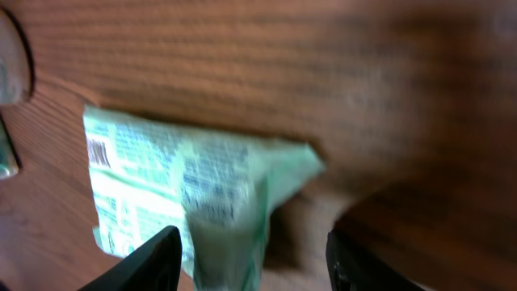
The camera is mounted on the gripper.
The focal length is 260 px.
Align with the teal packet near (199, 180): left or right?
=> left
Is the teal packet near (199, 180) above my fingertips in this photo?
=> yes
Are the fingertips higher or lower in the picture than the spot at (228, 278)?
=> higher
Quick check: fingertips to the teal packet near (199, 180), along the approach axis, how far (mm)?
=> approx. 11 mm
